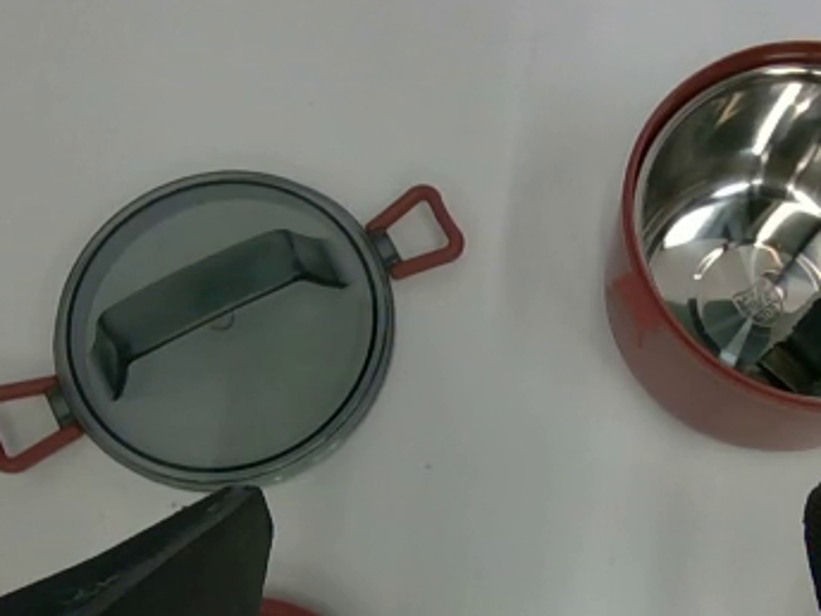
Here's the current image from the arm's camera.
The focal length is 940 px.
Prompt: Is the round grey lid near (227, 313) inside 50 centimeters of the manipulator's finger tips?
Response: yes

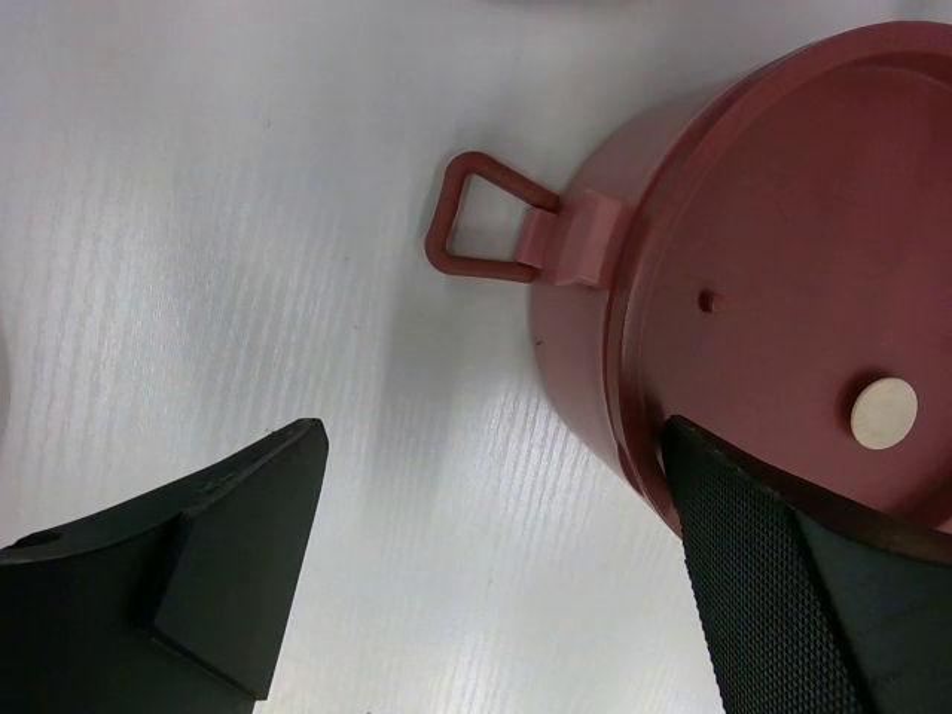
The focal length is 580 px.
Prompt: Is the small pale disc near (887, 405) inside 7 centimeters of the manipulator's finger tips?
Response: no

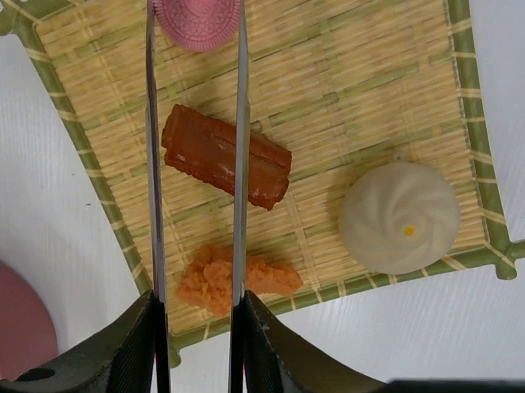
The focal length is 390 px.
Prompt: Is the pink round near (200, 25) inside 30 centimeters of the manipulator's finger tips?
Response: yes

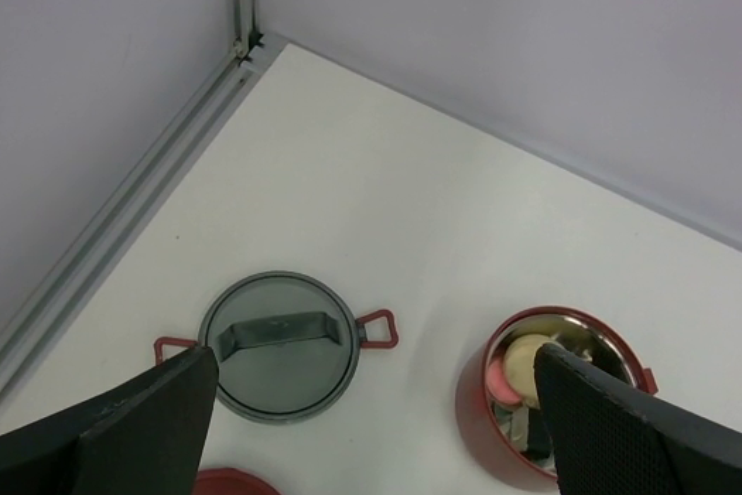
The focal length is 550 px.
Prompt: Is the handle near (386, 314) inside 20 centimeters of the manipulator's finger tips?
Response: no

